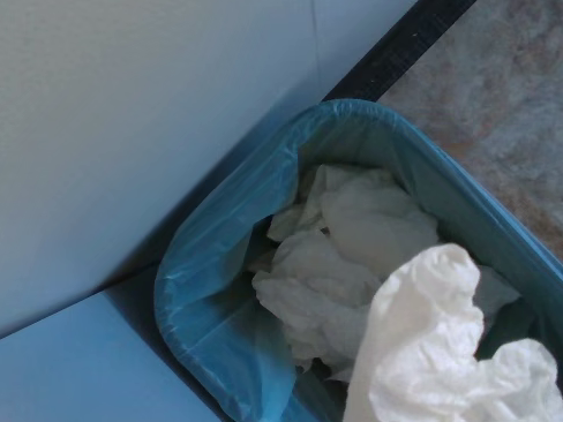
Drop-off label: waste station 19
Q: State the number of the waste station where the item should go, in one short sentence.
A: The item should go to waste station 19.
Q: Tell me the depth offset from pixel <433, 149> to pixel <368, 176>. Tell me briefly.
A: About 0.197 metres further away.
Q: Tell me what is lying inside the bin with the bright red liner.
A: The bin's liner is actually blue-teal, not red, and it has crumpled white tissues or paper in it.
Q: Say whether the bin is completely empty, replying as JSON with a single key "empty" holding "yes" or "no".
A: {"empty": "no"}
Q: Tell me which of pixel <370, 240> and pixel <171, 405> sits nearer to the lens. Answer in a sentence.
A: The nearer one is pixel <171, 405>.
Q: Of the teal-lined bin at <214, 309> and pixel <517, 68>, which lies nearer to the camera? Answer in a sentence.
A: The teal-lined bin at <214, 309> is closest.
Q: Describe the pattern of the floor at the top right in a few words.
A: Mottled, brownish-grey marbling
